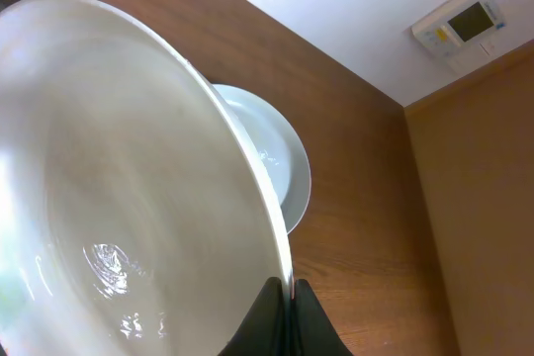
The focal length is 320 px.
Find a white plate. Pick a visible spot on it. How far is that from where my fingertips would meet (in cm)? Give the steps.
Where the fingertips would meet: at (285, 294), depth ≈ 9.5 cm
White plate: at (274, 137), depth ≈ 41.9 cm
Forward = object depth − fingertip depth = 41.9 − 9.5 = 32.4 cm
Right of the fingertips ≈ -1.5 cm
Down from the fingertips ≈ -8.5 cm
Total distance = √(forward² + right² + down²) = √(32.4² + (-1.5)² + (-8.5)²) = 33.5 cm
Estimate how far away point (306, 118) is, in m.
0.515
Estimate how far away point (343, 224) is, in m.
0.490
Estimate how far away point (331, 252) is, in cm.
44.9
